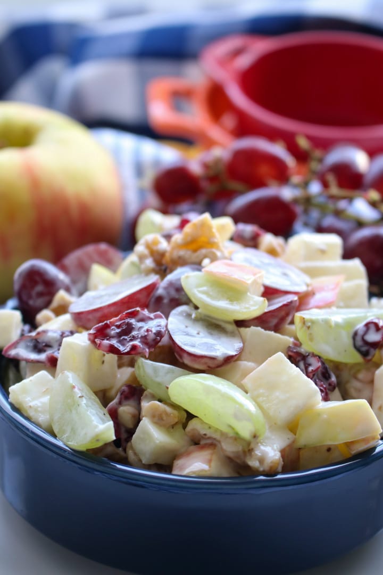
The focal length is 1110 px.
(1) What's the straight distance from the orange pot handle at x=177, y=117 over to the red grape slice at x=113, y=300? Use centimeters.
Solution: Straight line: 18.8 centimeters.
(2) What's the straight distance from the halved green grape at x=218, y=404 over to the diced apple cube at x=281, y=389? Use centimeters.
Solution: Straight line: 1.6 centimeters.
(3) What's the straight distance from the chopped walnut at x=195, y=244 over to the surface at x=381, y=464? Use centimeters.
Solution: Straight line: 7.5 centimeters.
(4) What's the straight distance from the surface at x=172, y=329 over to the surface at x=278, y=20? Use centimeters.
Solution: Straight line: 35.2 centimeters.
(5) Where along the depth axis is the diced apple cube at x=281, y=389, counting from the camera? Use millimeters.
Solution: I'd say 247 millimeters.
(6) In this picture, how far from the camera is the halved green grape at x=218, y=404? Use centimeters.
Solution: Roughly 24.0 centimeters.
